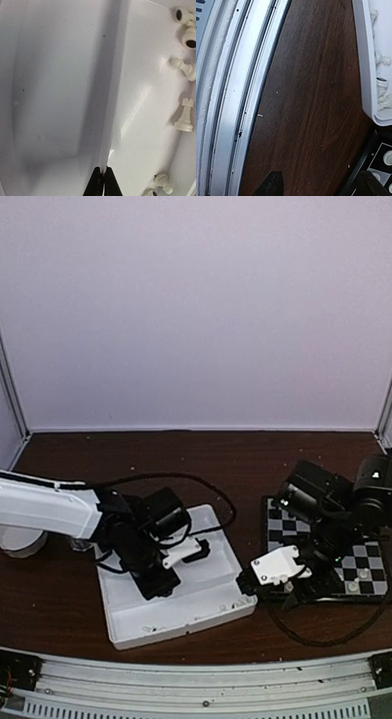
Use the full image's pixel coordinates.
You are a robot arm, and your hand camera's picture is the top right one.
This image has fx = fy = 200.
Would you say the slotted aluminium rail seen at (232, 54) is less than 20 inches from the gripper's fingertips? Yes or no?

yes

